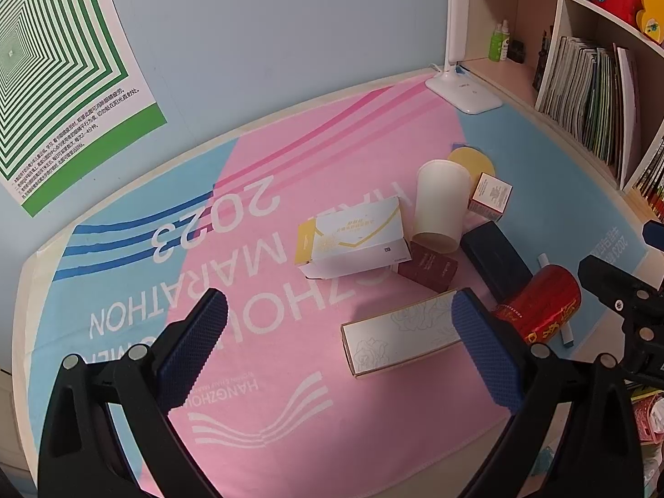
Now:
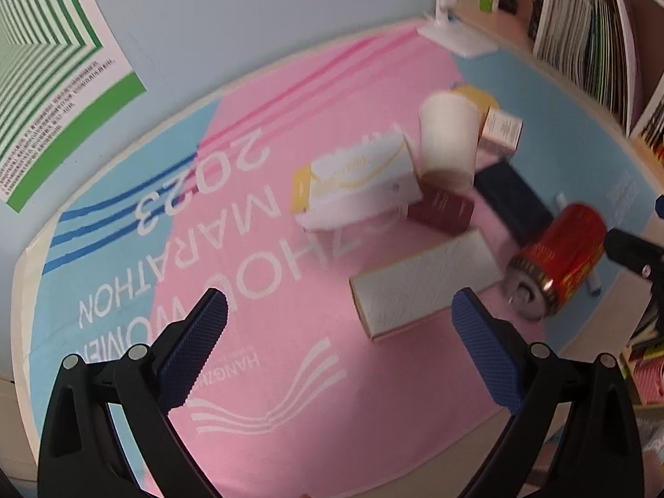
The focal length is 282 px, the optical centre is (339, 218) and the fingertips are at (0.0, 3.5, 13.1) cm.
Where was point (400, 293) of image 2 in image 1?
[383, 340]
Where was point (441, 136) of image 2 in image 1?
[433, 202]
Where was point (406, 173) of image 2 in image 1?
[396, 239]
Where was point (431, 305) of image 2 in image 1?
[409, 352]
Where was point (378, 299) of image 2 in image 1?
[364, 344]
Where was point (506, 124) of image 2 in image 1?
[496, 189]
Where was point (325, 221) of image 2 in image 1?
[325, 271]
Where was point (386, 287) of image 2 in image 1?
[372, 334]
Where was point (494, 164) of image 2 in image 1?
[482, 225]
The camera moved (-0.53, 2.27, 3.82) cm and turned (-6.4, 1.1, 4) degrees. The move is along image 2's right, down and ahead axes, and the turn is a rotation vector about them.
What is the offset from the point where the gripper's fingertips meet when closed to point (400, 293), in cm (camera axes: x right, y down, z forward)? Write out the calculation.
Match in image 1: (383, 340)
Lens distortion: too large to triangulate
Depth ≈ 18.7 cm
Right of the camera ≈ 4.2 cm
Down from the camera ≈ 5.2 cm
From the fingertips = (right, down, depth) − fingertips = (4.2, 5.2, 18.7) − (0.0, 3.5, 13.1) = (4.2, 1.7, 5.6) cm
Would closing now pinch that exact spot? no
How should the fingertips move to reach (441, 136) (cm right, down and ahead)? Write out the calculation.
Match in image 1: (433, 202)
Lens distortion: too large to triangulate
Depth ≈ 24.5 cm
Right of the camera ≈ 9.6 cm
Down from the camera ≈ -7.8 cm
From the fingertips = (right, down, depth) − fingertips = (9.6, -7.8, 24.5) − (0.0, 3.5, 13.1) = (9.6, -11.3, 11.4) cm
Would closing now pinch that exact spot? no
